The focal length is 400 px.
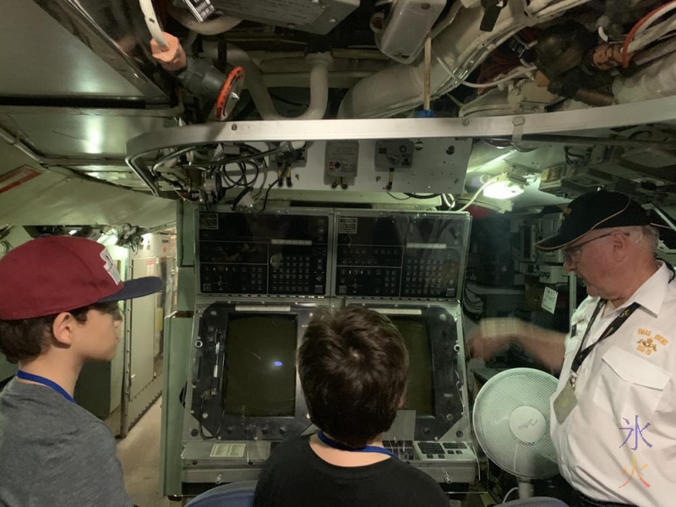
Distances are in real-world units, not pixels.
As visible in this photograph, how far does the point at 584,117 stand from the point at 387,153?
941 millimetres

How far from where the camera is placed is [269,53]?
155 centimetres

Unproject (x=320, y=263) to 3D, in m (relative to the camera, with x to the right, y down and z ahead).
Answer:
(-0.10, 0.05, 2.27)

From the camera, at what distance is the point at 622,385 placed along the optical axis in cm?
144

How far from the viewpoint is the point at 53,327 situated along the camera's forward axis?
3.69 feet

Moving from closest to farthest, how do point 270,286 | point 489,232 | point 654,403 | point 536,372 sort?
point 654,403 → point 536,372 → point 270,286 → point 489,232

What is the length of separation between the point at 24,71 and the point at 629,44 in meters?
1.54

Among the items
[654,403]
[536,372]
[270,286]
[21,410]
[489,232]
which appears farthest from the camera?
[489,232]

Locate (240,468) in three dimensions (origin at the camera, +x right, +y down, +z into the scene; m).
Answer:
(-0.46, 1.01, 1.90)

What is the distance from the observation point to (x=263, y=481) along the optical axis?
3.77ft

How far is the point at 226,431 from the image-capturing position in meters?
2.05

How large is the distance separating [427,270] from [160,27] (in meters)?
1.75

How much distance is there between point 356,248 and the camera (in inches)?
89.6

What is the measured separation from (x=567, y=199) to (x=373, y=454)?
8.17ft

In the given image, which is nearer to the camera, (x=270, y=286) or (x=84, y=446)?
(x=84, y=446)

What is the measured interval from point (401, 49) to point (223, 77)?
54 cm

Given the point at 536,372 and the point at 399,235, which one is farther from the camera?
the point at 399,235

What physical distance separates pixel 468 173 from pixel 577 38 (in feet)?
4.94

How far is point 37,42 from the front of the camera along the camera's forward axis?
0.87 metres

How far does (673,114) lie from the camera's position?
1.00 m

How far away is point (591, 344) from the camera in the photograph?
167 centimetres

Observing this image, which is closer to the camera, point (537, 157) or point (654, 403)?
point (654, 403)

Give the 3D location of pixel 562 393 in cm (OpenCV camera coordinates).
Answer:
(93, 58, 167)
